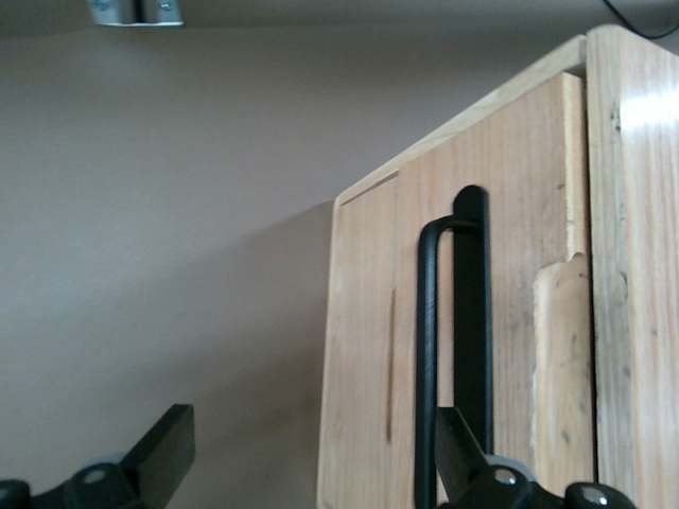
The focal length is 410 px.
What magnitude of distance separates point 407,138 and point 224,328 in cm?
31.5

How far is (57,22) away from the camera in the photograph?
37.7cm

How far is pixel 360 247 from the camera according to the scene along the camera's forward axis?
0.39m

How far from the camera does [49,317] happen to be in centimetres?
35.4

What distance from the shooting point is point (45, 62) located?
371 mm

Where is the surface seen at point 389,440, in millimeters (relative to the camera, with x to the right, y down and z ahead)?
(35, 133, 302)

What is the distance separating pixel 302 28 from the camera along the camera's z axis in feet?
1.55

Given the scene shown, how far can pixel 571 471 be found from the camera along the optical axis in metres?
0.17

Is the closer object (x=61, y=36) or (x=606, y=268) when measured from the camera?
(x=606, y=268)

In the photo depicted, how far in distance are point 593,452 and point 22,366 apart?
411mm

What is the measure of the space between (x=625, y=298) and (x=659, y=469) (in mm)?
65

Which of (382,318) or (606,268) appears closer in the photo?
(606,268)

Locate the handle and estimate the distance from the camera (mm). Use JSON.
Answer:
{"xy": [428, 350], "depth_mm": 204}

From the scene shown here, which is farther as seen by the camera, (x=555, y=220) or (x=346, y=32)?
(x=346, y=32)

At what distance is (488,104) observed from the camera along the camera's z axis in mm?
225

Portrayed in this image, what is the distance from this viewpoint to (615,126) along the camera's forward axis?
166mm

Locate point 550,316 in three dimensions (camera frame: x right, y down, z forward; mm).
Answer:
(88, 24, 173)
